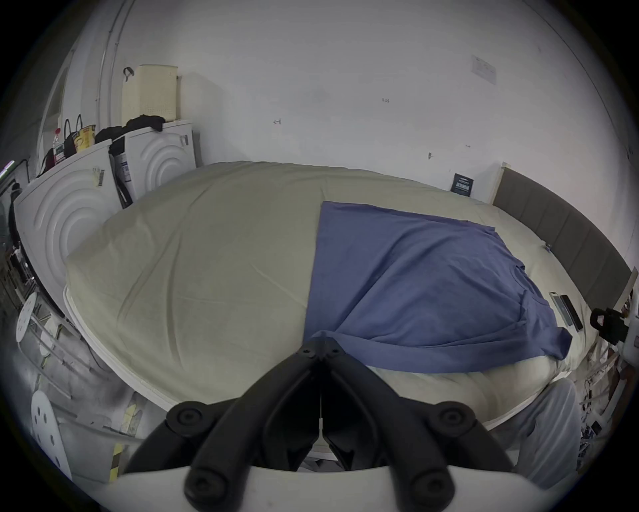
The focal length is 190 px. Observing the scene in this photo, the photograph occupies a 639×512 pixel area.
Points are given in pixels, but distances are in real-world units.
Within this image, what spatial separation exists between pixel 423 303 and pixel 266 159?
1248 millimetres

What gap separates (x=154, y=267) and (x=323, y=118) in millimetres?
1127

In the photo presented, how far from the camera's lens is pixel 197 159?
1.151m

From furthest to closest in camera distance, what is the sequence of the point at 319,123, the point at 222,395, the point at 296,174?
the point at 319,123, the point at 296,174, the point at 222,395

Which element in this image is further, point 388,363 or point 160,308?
point 160,308

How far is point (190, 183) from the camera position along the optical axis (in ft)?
2.235

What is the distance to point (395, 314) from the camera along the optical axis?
246 millimetres

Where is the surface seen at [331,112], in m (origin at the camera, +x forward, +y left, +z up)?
(0.911, -0.071, 0.852)

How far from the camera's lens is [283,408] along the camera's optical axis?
0.182ft

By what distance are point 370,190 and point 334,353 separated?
0.695 metres

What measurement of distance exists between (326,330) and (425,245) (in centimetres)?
29.9

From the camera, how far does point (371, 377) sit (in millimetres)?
68

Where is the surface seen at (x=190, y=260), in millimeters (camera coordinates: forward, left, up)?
(312, 249, -7)

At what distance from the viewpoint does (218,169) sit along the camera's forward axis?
2.838 ft

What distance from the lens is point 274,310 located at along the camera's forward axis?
249 mm

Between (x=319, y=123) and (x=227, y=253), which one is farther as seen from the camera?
(x=319, y=123)

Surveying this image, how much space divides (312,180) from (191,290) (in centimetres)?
62.6

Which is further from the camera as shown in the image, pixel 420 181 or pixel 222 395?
pixel 420 181

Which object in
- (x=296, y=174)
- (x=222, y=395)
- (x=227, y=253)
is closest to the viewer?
(x=222, y=395)

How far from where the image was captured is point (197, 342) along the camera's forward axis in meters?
0.194

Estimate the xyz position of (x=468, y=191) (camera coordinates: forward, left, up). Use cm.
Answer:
(103.5, -107.5, 46.7)

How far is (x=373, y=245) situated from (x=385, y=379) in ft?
0.855

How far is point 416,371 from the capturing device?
7.06 inches
